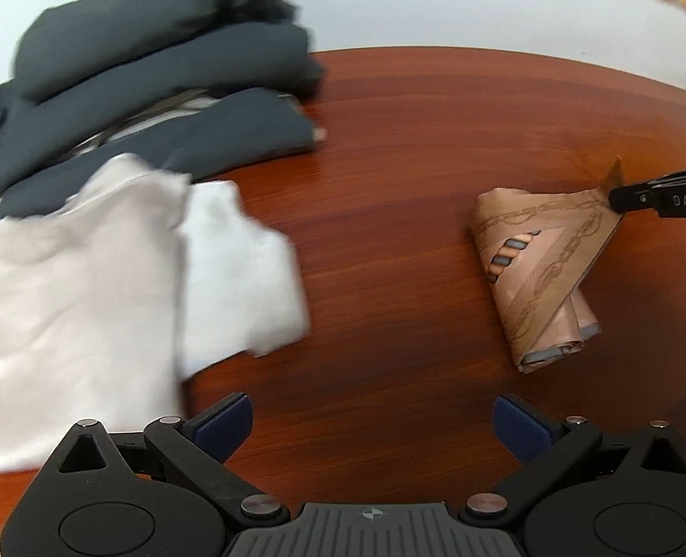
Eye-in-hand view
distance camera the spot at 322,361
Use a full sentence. In camera coordinates, the spot at 322,361 has a depth of 262 mm.
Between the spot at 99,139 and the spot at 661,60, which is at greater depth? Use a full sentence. Between the spot at 661,60 and the spot at 99,139, the one that lies farther from the camera is the spot at 661,60.
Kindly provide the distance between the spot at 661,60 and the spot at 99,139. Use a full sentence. The real-world distance between the spot at 661,60 and the spot at 99,139 is approximately 1136 mm.
